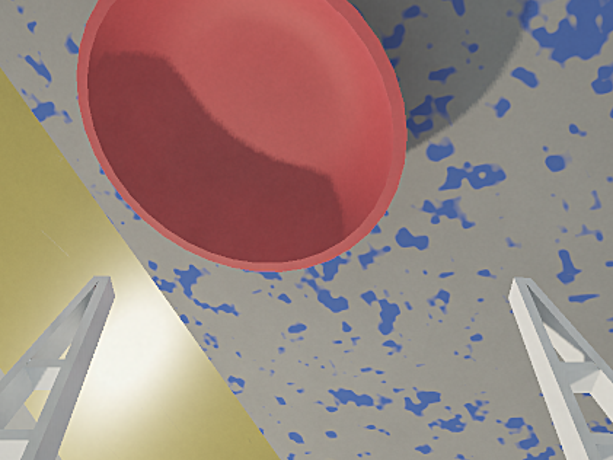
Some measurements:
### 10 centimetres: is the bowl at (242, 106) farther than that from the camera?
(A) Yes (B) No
A

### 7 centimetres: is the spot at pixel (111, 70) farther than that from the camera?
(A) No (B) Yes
B

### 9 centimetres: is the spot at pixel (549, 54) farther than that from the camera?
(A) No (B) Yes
B

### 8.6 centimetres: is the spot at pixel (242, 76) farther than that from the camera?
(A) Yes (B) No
A

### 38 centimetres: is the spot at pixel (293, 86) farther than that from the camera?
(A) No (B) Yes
A

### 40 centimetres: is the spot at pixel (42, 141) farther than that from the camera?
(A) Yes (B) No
B

